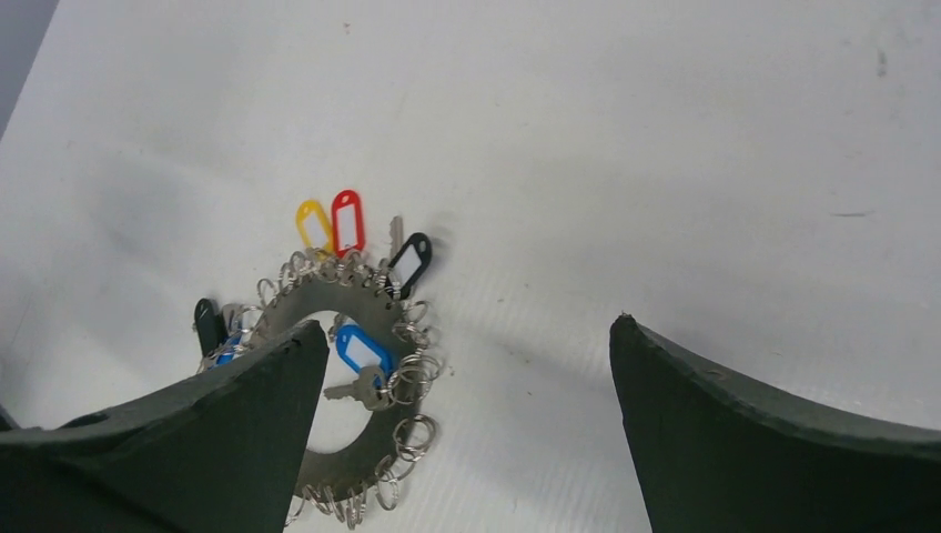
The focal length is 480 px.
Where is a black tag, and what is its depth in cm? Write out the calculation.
Location: (413, 261)
Edges: (396, 284), (428, 236)
Apparent span = √((428 - 396)² + (284 - 236)²) = 58 px
Physical span ≈ 3.5 cm
Distance = focal length × physical span / apparent span = 480 × 3.5 / 58 = 29.0 cm
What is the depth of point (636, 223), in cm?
23.2
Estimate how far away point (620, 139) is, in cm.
24.4
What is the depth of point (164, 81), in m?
0.434
